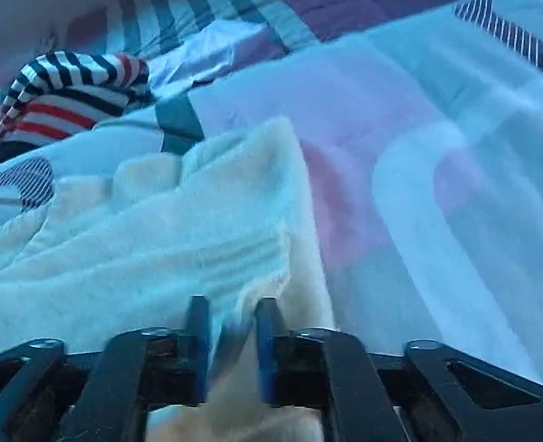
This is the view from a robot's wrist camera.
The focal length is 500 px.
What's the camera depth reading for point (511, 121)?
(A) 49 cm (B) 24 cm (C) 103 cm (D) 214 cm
(B)
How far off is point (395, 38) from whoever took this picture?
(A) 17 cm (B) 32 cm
(B)
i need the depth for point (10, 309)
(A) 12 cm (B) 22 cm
(B)
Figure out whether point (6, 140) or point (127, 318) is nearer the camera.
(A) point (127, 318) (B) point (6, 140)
(A)
